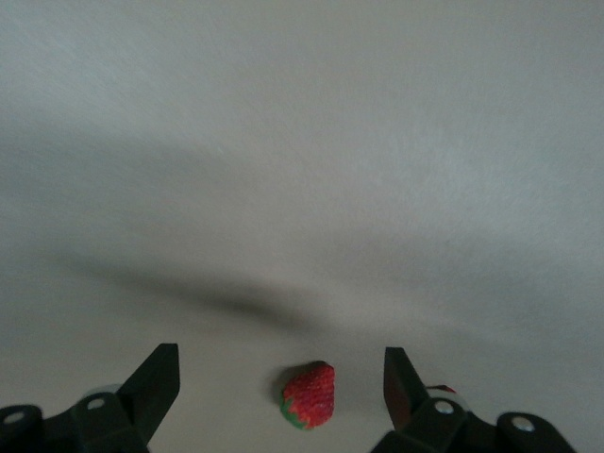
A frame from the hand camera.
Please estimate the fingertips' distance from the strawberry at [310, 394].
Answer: ~2.3 inches
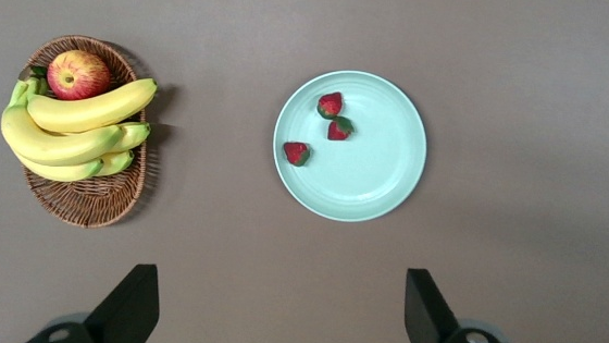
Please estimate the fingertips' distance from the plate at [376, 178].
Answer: ~16.6 inches
